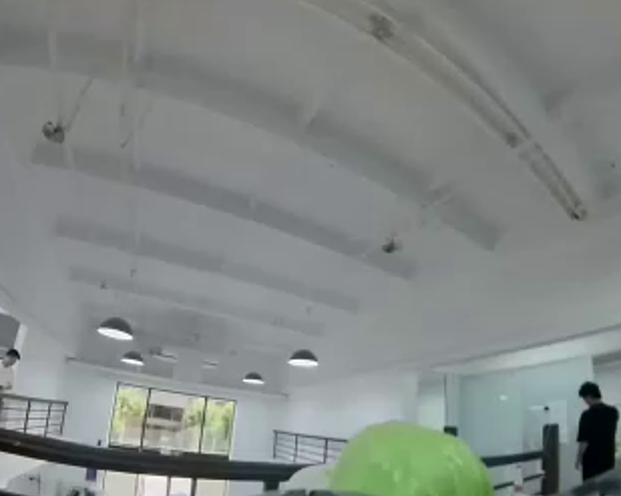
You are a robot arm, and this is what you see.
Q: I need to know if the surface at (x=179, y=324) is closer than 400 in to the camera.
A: Yes.
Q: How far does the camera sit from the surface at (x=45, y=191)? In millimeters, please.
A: Somewhere near 3241 mm.
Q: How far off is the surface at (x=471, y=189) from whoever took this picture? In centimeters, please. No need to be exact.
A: Around 321 cm.
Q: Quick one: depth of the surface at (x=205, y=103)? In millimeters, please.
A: 2456 mm from the camera.
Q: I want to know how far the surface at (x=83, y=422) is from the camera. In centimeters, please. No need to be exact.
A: I'd estimate 427 cm.
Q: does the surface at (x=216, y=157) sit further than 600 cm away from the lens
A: No.
